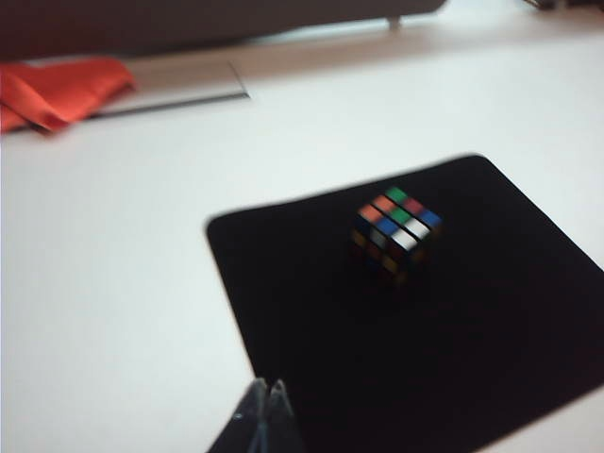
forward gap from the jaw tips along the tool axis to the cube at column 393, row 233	26.0 centimeters.
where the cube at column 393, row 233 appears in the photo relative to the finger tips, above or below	Above.
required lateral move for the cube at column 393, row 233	Right.
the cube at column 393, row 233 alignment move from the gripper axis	Right: 7.9 centimeters / down: 10.6 centimeters.
